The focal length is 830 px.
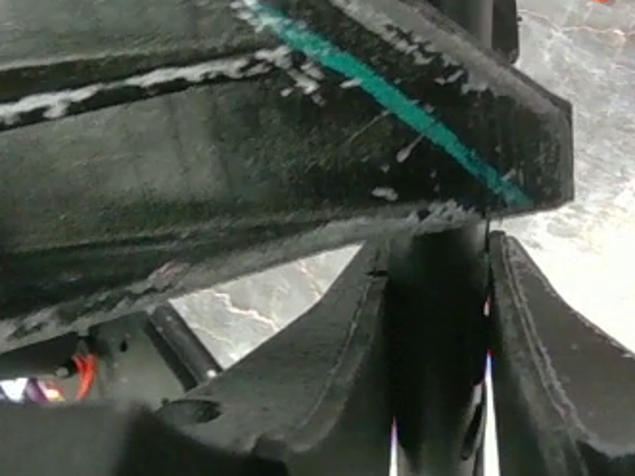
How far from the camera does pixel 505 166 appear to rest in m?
0.09

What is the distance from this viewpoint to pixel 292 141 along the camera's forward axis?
0.09 m

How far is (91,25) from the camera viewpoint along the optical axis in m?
0.08

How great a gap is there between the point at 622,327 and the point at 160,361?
22.4cm

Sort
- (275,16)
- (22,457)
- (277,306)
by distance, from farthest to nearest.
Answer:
(277,306), (275,16), (22,457)

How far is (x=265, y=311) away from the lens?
378mm

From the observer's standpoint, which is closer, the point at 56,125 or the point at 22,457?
the point at 22,457

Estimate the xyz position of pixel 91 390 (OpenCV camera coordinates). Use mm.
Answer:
(-109, 74, 445)

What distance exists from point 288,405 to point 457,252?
41 mm

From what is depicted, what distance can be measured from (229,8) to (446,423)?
73 millimetres

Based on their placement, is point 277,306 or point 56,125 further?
point 277,306

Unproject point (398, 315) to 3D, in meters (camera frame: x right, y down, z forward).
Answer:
(0.012, 0.011, 0.118)

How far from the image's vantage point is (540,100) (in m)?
0.09

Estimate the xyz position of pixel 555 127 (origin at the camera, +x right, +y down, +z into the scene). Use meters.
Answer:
(0.026, -0.012, 0.087)

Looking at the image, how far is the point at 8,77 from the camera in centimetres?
8.3

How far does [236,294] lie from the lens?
39.0cm

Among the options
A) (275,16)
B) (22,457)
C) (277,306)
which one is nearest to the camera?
(22,457)

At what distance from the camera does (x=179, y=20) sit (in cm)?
7.9

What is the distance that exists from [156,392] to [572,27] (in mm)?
256

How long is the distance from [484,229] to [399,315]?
0.056 feet

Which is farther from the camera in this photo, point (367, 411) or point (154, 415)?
point (367, 411)

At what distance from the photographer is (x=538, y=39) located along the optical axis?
0.29 m
